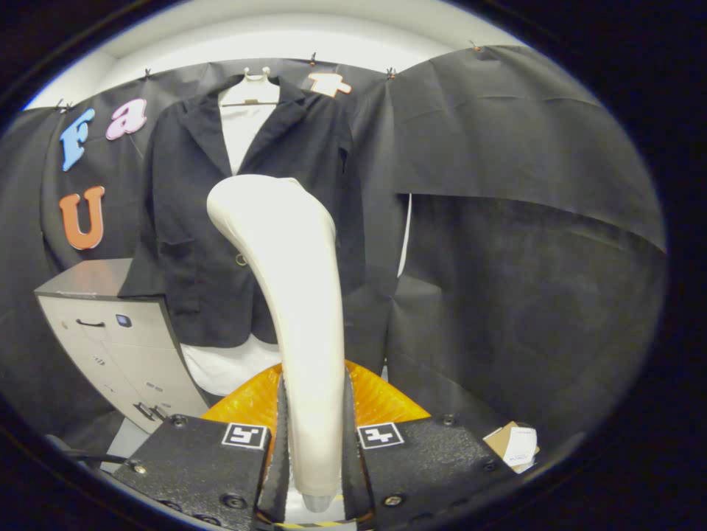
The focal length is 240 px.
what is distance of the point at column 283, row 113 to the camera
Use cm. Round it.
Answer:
35 cm.
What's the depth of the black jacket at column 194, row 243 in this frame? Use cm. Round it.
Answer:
35 cm.
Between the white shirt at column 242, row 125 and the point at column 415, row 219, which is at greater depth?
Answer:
The point at column 415, row 219.
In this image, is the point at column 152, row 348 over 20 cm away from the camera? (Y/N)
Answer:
Y.
